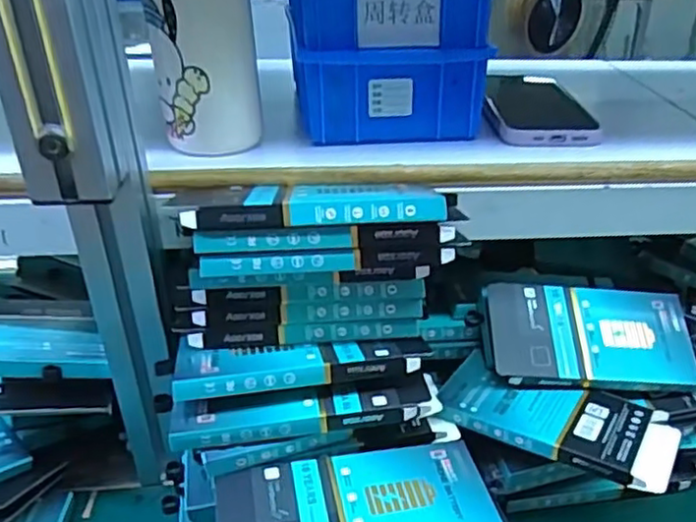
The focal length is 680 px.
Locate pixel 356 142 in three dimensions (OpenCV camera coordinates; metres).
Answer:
(0.007, -0.082, 0.481)

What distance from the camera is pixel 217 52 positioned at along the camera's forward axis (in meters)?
0.438

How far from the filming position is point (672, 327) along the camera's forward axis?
0.484 meters

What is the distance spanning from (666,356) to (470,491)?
0.192 metres

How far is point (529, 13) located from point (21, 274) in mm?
929

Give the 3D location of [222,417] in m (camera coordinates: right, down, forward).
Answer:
(-0.073, 0.092, 0.400)

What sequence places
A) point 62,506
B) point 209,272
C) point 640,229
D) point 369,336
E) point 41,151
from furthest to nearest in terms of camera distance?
point 640,229
point 62,506
point 369,336
point 209,272
point 41,151

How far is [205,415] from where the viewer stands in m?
0.398

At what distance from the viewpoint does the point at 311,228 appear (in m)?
0.381

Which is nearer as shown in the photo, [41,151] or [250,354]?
[41,151]

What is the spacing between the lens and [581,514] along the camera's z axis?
0.481 m

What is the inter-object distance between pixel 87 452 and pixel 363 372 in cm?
24.5

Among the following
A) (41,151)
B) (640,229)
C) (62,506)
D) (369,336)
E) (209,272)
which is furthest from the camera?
(640,229)

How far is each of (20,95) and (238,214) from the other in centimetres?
11.3

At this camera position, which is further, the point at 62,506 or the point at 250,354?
the point at 62,506

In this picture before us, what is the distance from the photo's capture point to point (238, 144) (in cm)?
46.9

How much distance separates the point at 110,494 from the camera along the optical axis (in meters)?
0.511

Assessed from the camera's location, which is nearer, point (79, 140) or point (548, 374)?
point (79, 140)

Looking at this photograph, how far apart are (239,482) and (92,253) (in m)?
0.162

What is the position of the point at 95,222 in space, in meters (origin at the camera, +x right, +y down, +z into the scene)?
(-0.146, -0.022, 0.414)

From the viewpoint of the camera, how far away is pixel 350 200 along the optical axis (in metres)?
0.380

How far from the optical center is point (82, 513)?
0.494 meters

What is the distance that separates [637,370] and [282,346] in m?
0.250
